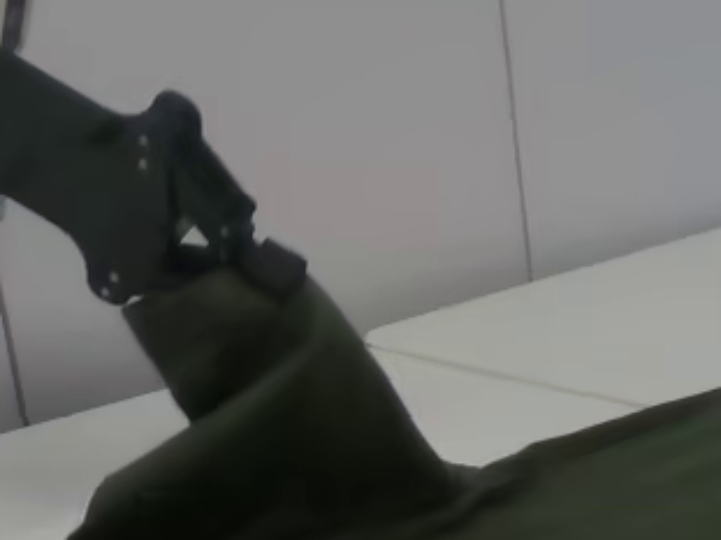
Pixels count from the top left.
<question>Estimate the distance from the camera to the spot at column 175, row 311. In inches, please. No need to be exact. Use a full sentence.</question>
<answer>By my estimate, the spot at column 175, row 311 is 22 inches from the camera.</answer>
<question>What depth does the camera see the spot at column 432, row 79 at, in inches? No need to be exact. Use a full sentence.</question>
<answer>The distance between the lens and the spot at column 432, row 79 is 40 inches.</answer>
<question>how far is the spot at column 279, row 374 from the spot at column 501, row 221 in real life
In inches, please. No need to be exact. Use a full sentence.</question>
<answer>The estimated distance from the spot at column 279, row 374 to the spot at column 501, row 221 is 21 inches.</answer>
<question>Tell me the distance between the camera and the spot at column 47, row 258. In inches, please. No need to be exact. Use a full sentence.</question>
<answer>The picture puts the spot at column 47, row 258 at a depth of 35 inches.</answer>
<question>Is the camera more than 40 inches away from the spot at column 68, row 179?</question>
<answer>no</answer>
